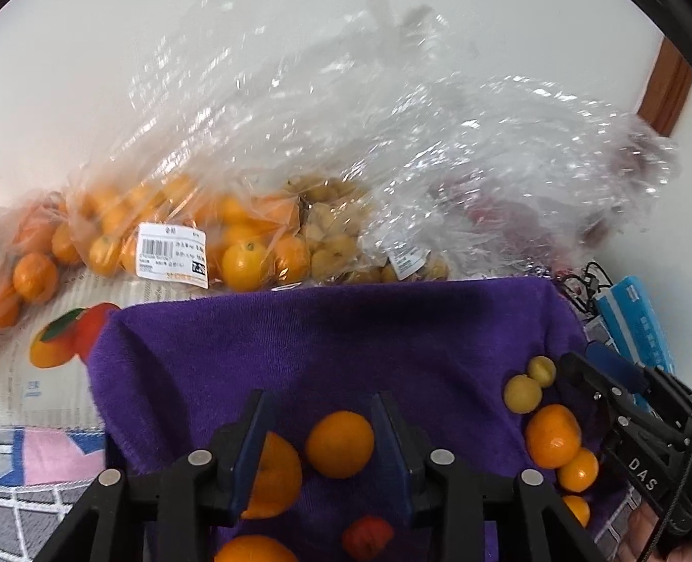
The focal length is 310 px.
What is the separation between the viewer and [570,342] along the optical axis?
210 millimetres

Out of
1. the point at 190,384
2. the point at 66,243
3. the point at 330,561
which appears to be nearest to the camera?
the point at 330,561

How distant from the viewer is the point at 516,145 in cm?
16.9

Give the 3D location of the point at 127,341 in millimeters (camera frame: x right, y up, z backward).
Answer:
(-107, -27, -123)

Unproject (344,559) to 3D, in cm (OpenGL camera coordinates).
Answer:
(0.3, -13.5, -10.8)

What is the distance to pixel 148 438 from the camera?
0.106m

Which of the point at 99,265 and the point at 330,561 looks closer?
the point at 330,561

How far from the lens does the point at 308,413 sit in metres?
0.155

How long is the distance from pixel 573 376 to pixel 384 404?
13.8cm

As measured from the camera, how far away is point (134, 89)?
4.61 inches

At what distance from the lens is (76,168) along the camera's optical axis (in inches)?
6.28

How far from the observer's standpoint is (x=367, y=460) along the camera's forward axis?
0.131 metres

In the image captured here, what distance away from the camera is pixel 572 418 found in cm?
15.2

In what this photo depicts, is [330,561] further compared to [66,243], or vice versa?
[66,243]

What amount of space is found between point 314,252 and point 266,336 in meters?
0.071

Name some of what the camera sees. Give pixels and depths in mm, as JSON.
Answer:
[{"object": "purple towel", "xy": [350, 333], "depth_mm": 182}, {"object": "small orange", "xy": [340, 442], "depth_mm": 126}, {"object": "small red fruit", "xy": [368, 537], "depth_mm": 105}]

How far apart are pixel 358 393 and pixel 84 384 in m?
0.169

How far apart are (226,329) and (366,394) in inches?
3.40
